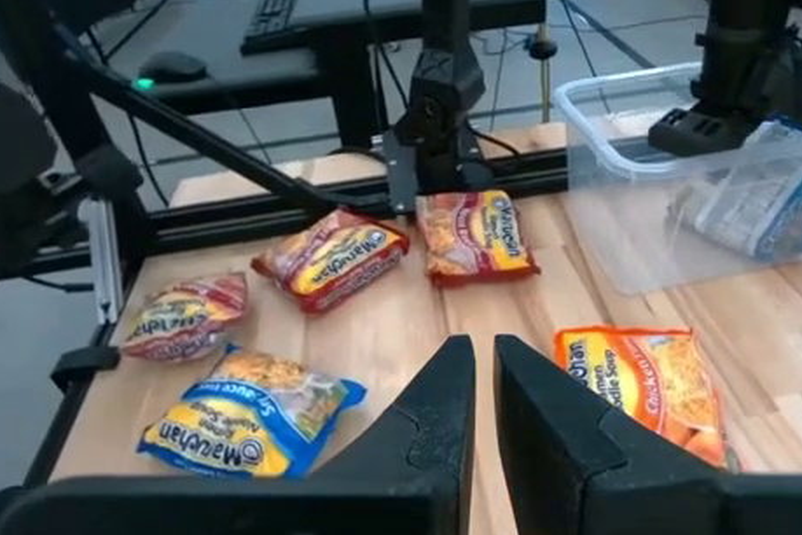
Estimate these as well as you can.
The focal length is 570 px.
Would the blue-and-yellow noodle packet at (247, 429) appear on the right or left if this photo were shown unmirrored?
left
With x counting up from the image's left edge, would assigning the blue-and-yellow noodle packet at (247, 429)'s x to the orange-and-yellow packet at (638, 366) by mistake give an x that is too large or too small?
too small
